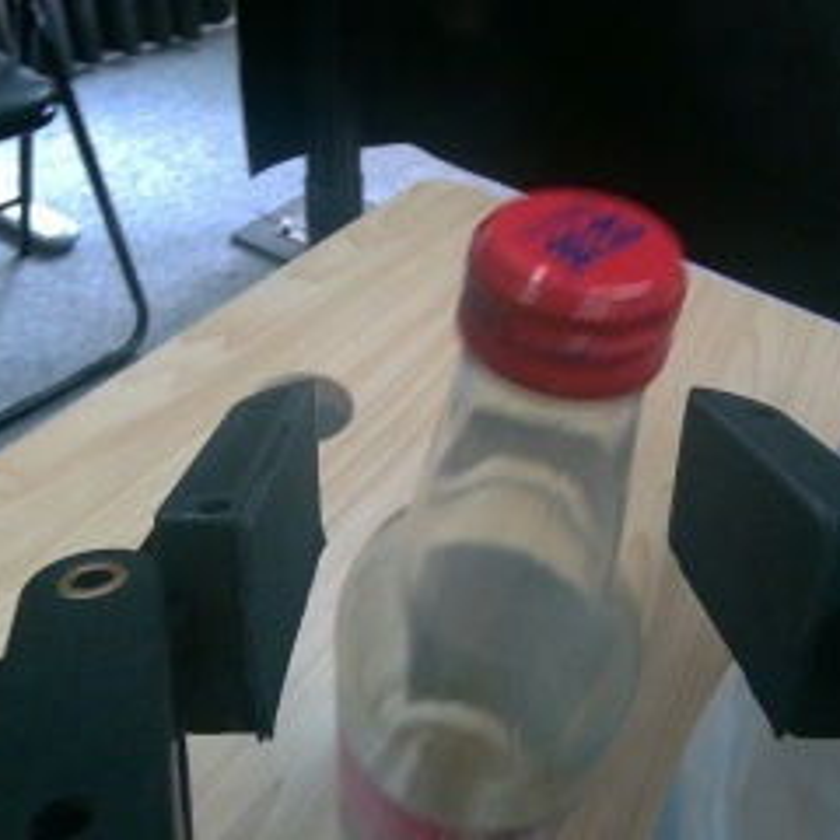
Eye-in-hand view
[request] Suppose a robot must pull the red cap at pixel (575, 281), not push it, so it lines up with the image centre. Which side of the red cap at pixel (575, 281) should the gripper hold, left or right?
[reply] left
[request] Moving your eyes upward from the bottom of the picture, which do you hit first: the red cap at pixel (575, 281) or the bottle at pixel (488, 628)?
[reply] the bottle
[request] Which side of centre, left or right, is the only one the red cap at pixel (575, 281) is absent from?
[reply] left
